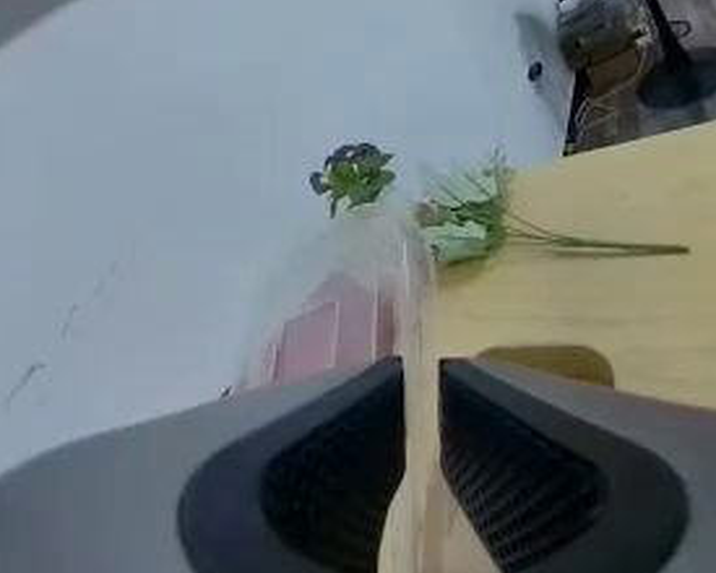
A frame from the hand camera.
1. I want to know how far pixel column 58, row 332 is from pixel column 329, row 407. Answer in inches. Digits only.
20.6
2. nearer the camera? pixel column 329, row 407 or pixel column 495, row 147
pixel column 329, row 407
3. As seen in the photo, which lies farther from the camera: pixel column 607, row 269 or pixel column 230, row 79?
pixel column 230, row 79
